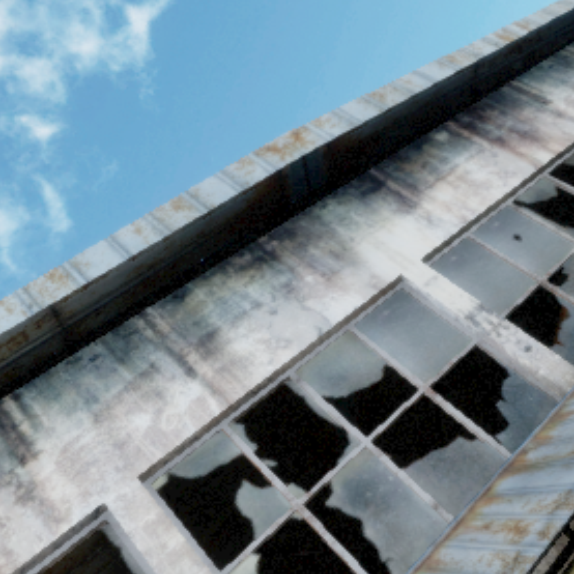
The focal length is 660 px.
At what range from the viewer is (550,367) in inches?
284

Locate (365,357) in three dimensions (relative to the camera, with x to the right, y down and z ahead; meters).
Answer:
(1.67, 1.39, 13.57)

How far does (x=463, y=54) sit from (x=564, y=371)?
236 inches

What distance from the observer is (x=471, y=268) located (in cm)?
1443

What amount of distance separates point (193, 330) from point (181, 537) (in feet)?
8.09

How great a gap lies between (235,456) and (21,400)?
490cm

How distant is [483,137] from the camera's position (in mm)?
10170

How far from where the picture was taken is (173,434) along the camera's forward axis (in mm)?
7551

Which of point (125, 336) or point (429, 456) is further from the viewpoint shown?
point (429, 456)

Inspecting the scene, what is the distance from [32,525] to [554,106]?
9.27 metres

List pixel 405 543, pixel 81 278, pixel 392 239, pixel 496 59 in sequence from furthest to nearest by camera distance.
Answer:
pixel 405 543 → pixel 496 59 → pixel 392 239 → pixel 81 278

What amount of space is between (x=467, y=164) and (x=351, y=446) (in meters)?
7.90

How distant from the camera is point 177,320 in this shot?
8593 millimetres

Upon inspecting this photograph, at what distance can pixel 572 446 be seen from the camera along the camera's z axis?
18.3ft

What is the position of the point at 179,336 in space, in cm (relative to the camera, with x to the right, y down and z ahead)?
(-118, 55, 842)

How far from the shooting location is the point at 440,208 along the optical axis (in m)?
9.23

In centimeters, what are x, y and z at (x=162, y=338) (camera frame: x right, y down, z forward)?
(-137, 57, 844)

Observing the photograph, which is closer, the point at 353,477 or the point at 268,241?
the point at 268,241

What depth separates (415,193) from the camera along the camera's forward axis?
9509 millimetres

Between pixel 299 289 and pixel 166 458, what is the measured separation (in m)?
2.49

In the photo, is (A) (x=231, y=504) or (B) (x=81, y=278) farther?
(A) (x=231, y=504)

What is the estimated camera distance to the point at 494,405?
2057 centimetres

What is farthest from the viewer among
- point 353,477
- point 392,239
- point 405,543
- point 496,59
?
point 405,543
